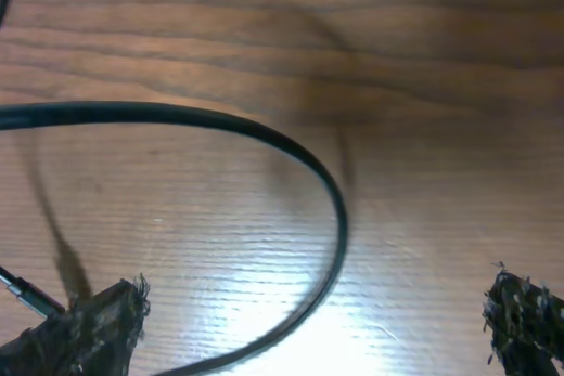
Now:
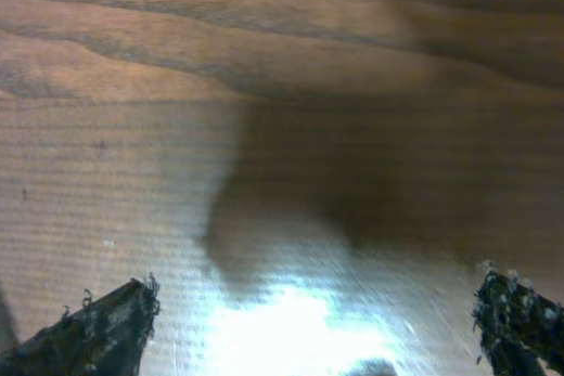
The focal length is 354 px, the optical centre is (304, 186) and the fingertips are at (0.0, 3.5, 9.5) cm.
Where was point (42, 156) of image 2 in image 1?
[112, 161]
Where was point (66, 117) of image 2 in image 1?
[130, 134]
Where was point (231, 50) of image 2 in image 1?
[242, 86]
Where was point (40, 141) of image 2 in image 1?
[111, 150]
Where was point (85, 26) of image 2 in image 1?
[144, 73]
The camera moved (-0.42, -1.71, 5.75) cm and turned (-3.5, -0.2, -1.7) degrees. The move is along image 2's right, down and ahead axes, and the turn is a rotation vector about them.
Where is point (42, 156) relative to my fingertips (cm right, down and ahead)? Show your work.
Match in image 1: (112, 161)
Lens distortion: small
Corrected for the turn = (112, 161) rotated by (3.5, 0.2, 1.7) degrees = (113, 134)
Disparity in x = 113 - 42 = 71 px
Pixels from centre = 113 - 304 = -191 px
Depth = (focal length * move right - pixels from centre * move ahead) / disparity = (354 * (-0.42) - (-191) * 5.75) / 71 = (-148.68 - (-1098.25)) / 71 = 949.57 / 71 = 13.4 cm
Right of the camera ≈ -10.1 cm
Down from the camera ≈ -1.2 cm
Offset = (right, down, depth) - fingertips = (-10.1, -1.2, 13.4) - (0.0, 3.5, 9.5) = (-10.1, -4.7, 3.9) cm
Between the fingers? no
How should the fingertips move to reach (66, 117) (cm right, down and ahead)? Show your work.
Match in image 1: (130, 134)
Lens distortion: small
Corrected for the turn = (130, 134) rotated by (3.5, 0.2, 1.7) degrees = (132, 107)
Disparity in x = 132 - 66 = 66 px
Pixels from centre = 132 - 304 = -172 px
Depth = (focal length * move right - pixels from centre * move ahead) / disparity = (354 * (-0.42) - (-172) * 5.75) / 66 = (-148.68 - (-989)) / 66 = 840.32 / 66 = 12.7 cm
Right of the camera ≈ -8.7 cm
Down from the camera ≈ -2.5 cm
Offset = (right, down, depth) - fingertips = (-8.7, -2.5, 12.7) - (0.0, 3.5, 9.5) = (-8.7, -6.0, 3.2) cm
Between the fingers? no
